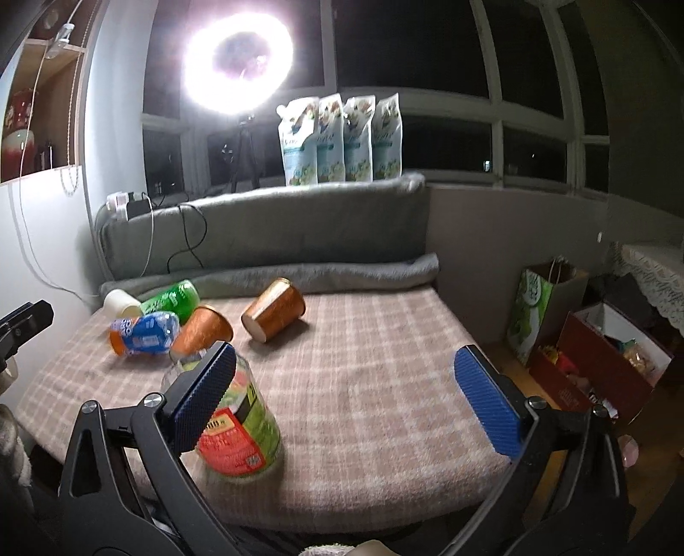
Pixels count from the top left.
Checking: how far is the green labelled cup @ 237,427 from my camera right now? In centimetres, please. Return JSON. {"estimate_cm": 15.3}
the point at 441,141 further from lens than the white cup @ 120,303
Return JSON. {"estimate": true}
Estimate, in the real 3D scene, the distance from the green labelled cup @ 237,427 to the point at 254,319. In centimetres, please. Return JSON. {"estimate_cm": 20.3}
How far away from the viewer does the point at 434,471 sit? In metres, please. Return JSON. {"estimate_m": 0.170}
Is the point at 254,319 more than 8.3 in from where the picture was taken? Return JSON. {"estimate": true}
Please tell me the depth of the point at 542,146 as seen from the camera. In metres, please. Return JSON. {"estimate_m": 1.138}
